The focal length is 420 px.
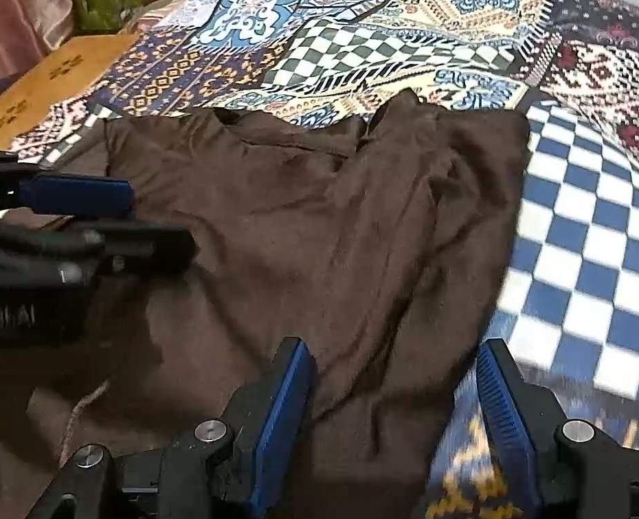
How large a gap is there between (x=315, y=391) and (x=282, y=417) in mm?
25

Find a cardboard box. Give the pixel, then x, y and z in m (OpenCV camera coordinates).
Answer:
(52, 74), at (-0.518, -0.332, 0.627)

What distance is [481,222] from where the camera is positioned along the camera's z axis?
0.13 meters

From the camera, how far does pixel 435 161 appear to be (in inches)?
5.82

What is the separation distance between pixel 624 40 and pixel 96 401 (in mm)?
472

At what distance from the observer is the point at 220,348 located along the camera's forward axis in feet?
0.44

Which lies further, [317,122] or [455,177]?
[317,122]

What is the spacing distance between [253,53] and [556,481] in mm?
427

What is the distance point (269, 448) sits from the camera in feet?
0.26

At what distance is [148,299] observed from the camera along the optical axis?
0.499 ft

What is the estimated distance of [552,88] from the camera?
0.27m

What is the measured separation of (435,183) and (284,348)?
0.253 feet

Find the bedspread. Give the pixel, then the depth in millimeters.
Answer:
[596, 238], 128 millimeters

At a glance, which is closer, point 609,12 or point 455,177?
point 455,177

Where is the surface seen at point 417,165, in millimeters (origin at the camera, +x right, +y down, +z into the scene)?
(35, -35, 151)

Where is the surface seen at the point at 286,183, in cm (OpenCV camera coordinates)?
(-1.5, -3.2, 18.2)

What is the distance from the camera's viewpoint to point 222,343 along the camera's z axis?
0.439ft

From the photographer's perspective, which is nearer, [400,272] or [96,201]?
[400,272]

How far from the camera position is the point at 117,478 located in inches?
2.82
